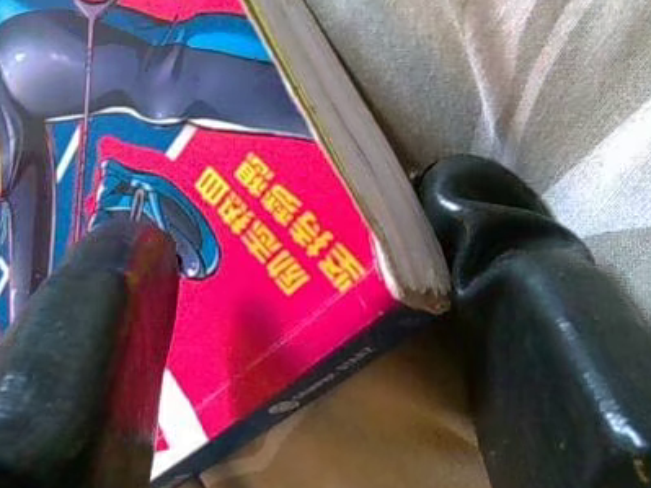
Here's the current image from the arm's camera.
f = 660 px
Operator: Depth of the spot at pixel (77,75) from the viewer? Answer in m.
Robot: Somewhere near 0.14 m.
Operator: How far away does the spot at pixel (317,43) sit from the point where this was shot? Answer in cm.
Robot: It's roughly 10 cm from the lens.
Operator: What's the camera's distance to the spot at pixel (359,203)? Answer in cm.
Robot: Depth: 9 cm.
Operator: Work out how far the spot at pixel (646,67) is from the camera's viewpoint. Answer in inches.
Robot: 3 in, roughly.
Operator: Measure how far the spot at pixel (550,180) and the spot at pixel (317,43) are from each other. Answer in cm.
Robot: My estimate is 4 cm.
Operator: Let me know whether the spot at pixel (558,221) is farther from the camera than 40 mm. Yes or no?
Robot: yes
